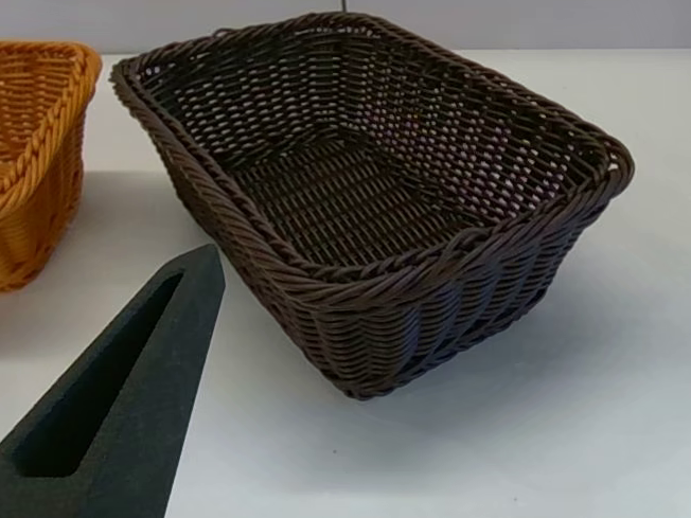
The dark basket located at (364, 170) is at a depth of 52 centimeters.
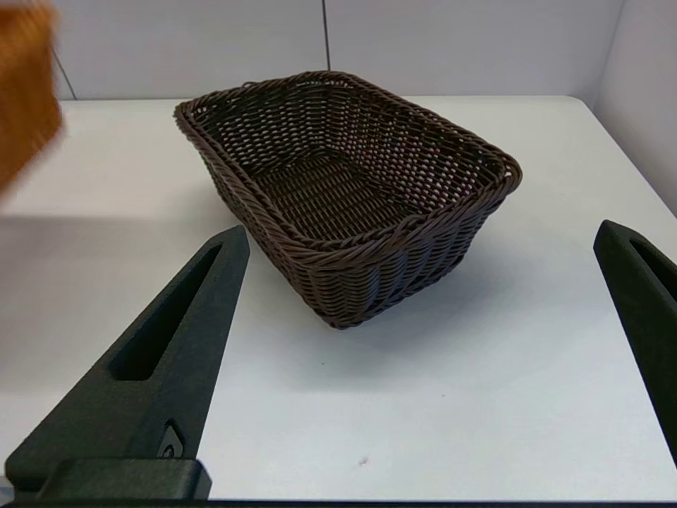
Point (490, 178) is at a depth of 35 centimeters.
